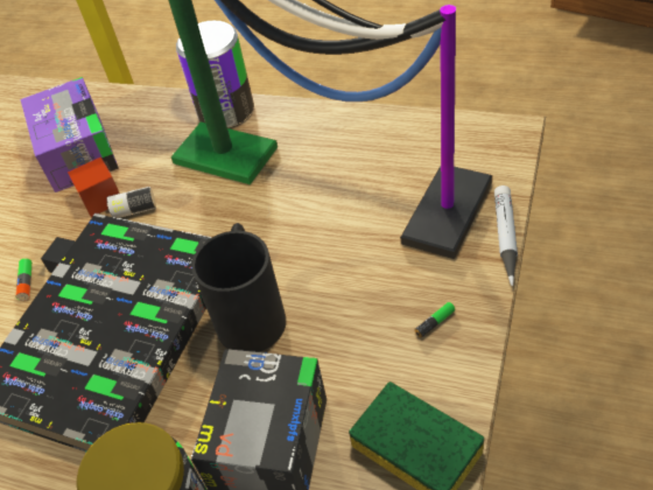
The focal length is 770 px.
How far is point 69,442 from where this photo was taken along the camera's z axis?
67.7 cm

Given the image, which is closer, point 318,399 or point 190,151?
point 318,399

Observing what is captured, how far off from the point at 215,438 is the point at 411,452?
0.514ft

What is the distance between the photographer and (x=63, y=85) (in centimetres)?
95.0

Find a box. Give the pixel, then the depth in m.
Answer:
(261,428), 0.593 m

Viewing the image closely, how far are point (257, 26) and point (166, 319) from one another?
293mm

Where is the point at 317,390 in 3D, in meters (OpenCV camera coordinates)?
(-0.007, 0.122, 0.639)

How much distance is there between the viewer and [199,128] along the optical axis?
0.93 m

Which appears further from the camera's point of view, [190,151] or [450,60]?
[190,151]

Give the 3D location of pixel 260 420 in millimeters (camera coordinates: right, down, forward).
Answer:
(-52, 138, 598)

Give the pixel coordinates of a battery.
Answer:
[132, 202]

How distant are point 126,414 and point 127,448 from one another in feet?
0.41

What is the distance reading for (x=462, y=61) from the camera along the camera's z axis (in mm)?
2444

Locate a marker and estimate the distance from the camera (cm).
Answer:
(506, 229), 76.7 cm

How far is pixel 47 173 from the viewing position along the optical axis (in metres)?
0.89

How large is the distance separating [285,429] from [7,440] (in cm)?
28.5

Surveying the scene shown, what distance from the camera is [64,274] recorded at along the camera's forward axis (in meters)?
0.79

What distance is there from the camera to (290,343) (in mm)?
727

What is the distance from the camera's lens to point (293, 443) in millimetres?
581

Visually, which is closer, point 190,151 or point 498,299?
point 498,299
